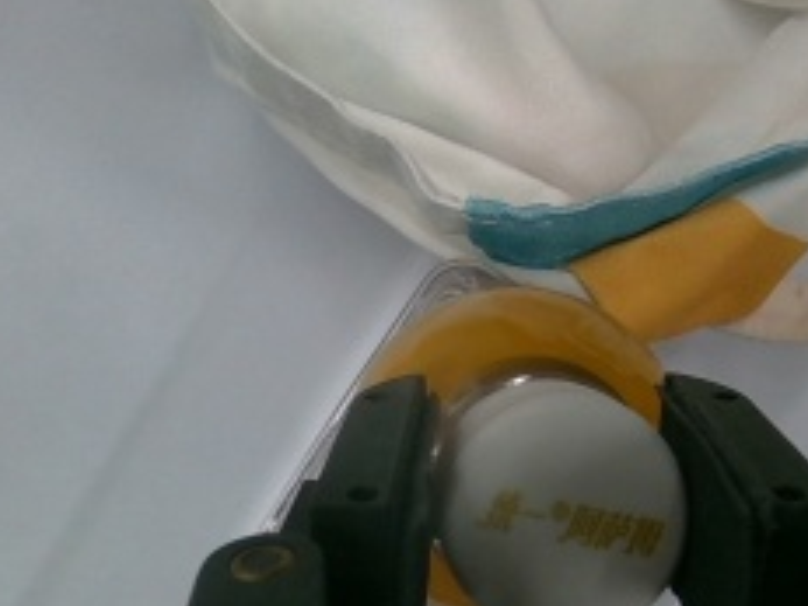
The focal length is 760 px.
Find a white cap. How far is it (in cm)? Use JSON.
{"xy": [561, 495], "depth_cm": 8.8}
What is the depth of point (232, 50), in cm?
18.0
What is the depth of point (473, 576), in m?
0.089
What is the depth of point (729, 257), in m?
0.178
